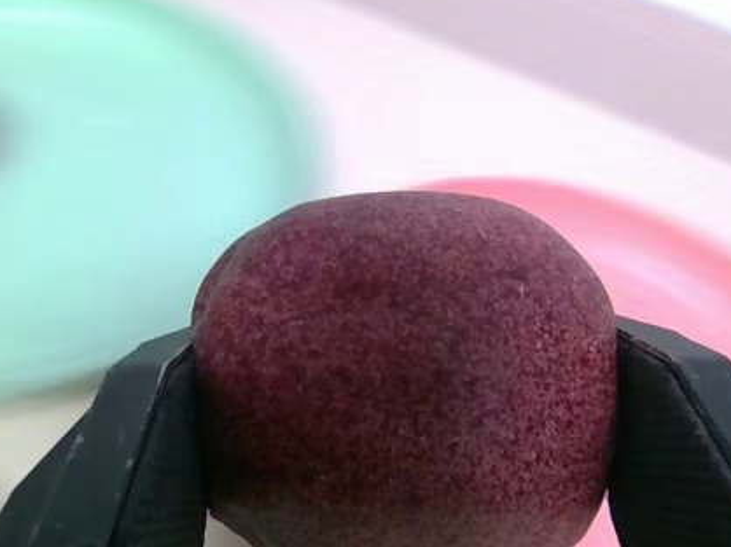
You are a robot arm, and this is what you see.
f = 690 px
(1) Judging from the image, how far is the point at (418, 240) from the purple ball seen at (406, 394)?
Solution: 0.019 metres
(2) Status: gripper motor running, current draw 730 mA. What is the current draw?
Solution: The current draw is 730 mA.
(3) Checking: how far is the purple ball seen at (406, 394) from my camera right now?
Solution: 0.076 metres
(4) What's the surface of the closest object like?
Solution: It is covered in fine, mottled speckles in lighter and darker shades.
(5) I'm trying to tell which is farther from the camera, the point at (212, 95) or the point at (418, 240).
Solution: the point at (212, 95)
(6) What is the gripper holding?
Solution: It is holding a rounded, dark maroon object that looks like a plum.
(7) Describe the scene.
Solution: A rounded, dark maroon object fills the lower middle of the view, with dark gripper fingers on either side of it. Behind it, out of focus, are a mint-green round item on the left and a pink one on the right, on a pale surface.
